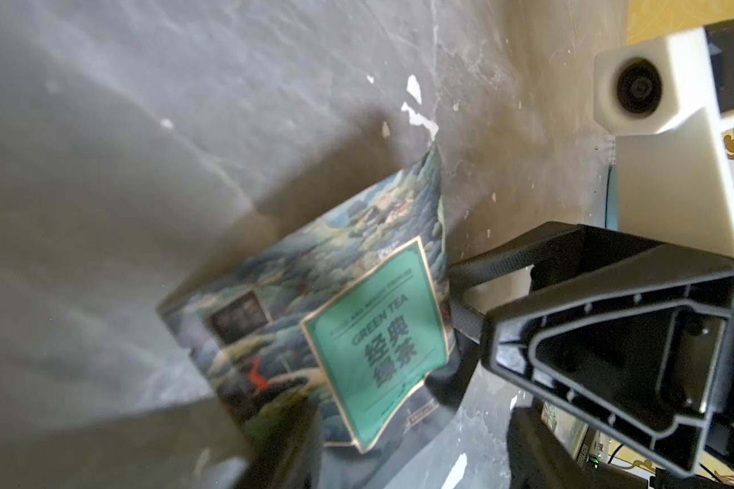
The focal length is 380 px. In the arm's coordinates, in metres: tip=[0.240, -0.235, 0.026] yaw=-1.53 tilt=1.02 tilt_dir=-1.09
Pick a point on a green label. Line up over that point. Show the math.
Green label: at (373, 349)
Going straight down, the gripper lands at: (349, 401)
Gap right in the picture ≈ 0.008 m
Gap up in the picture ≈ 0.012 m
Picture right, in the arm's axes = (cos(yaw), sin(yaw)) = (cos(-1.53), sin(-1.53)) = (0.041, -0.999)
Picture up, in the arm's axes = (-sin(yaw), cos(yaw)) = (0.999, 0.041)
Move = gap right × picture right + gap up × picture up = 0.008 × (0.041, -0.999) + 0.012 × (0.999, 0.041) = (0.012, -0.008) m
Target = tip + move = (0.240, -0.235) + (0.012, -0.008) = (0.252, -0.243) m
Length of the move = √(0.012² + (-0.008)²) = 0.014 m
Lined up to begin with (within 0.02 m)? 0.014 < 0.02, so yes
